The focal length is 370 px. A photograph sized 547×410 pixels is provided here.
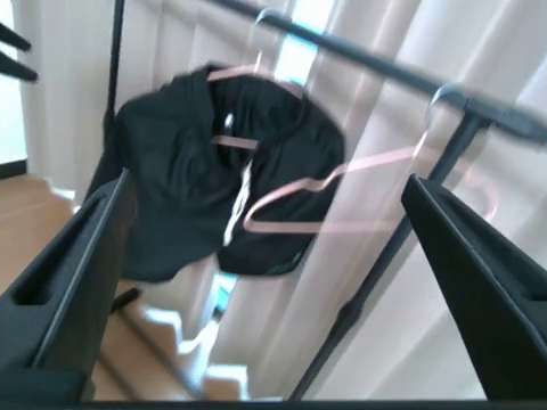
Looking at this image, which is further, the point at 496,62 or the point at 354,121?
the point at 354,121

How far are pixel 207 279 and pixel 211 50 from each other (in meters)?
0.709

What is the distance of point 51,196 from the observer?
5.435 feet

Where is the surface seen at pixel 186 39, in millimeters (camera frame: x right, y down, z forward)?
(-238, -450, 969)

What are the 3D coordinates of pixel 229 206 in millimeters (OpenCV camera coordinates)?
(-89, 3, 724)

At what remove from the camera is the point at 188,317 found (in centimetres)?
133.7

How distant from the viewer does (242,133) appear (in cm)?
70.0

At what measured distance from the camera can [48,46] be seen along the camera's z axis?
1.329m

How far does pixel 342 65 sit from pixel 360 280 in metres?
0.477

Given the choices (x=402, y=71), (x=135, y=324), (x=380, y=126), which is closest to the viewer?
(x=402, y=71)

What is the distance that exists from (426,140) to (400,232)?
234mm

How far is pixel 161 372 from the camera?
1248 millimetres

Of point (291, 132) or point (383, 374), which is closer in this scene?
point (291, 132)

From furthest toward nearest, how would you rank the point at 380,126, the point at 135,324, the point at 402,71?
the point at 135,324 → the point at 380,126 → the point at 402,71

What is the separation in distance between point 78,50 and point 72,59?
6.1 cm

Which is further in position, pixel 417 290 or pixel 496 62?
pixel 417 290

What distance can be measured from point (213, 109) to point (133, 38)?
675mm

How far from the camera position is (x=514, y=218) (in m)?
0.654

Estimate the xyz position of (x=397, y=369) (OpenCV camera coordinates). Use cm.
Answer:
(28.9, 38.8, 88.1)

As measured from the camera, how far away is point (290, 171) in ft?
2.435

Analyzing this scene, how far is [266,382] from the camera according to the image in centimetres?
118.4

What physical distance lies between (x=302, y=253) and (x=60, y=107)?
3.992ft

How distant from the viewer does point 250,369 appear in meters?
1.252
